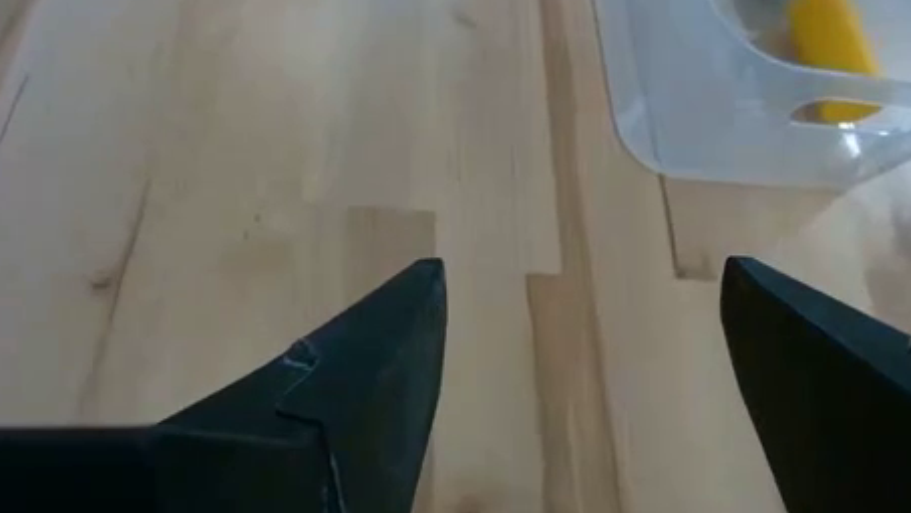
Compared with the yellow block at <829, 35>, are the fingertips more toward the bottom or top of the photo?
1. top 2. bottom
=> 2
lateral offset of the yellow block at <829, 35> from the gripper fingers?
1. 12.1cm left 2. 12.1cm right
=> 2
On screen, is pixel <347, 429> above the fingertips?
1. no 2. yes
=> 1
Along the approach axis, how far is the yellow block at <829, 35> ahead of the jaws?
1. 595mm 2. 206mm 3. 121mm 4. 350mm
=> 2
